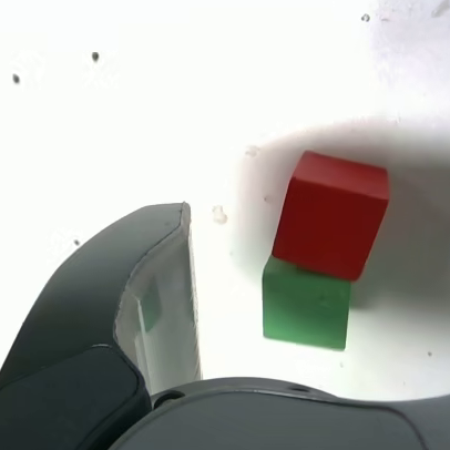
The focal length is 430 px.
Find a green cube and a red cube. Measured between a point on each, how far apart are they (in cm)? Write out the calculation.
Green cube: at (306, 305), depth ≈ 20.3 cm
Red cube: at (336, 203), depth ≈ 17.8 cm
Offset across the image ≈ 4.6 cm
Depth offset = 20.3 - 17.8 = 2.5 cm
Total distance = √(offset across the image² + depth offset²) = √(4.6² + 2.5²) = 5.2 cm
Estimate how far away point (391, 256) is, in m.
0.219
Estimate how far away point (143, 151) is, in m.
0.247
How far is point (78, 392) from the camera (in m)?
0.068
